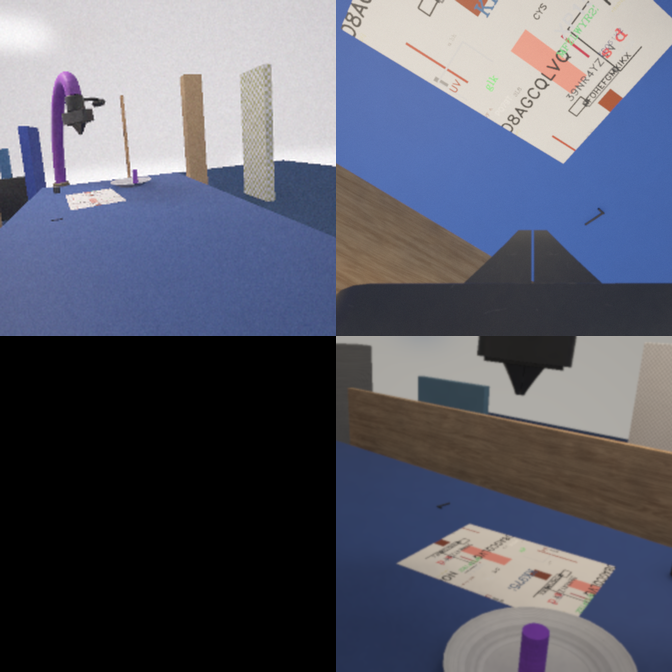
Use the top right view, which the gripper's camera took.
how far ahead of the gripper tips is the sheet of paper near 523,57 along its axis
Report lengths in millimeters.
That'd be 271 millimeters.
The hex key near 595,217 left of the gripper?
No.
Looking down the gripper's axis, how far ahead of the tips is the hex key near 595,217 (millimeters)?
268 millimeters ahead.
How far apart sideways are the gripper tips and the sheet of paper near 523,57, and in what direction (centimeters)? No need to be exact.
1 centimeter left, more or less.
